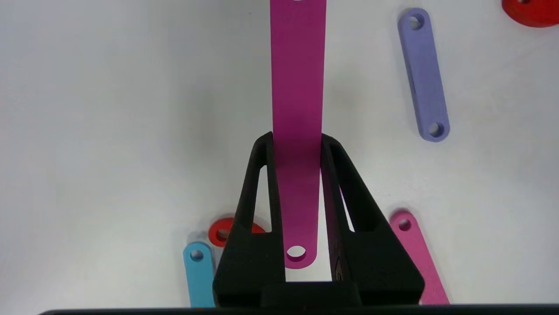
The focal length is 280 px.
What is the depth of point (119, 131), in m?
0.20
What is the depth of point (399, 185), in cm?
20.2
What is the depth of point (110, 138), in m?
0.20
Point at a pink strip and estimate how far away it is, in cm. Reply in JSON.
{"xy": [294, 134], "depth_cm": 11.8}
